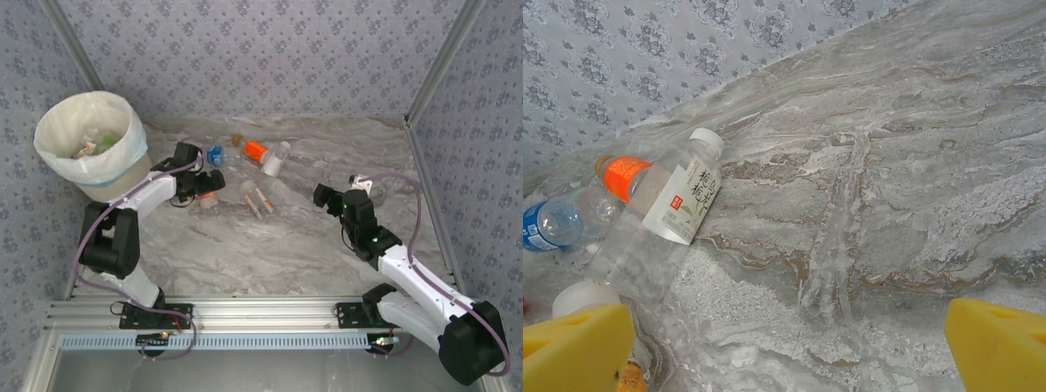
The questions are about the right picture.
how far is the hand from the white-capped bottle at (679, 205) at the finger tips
10.0 in.
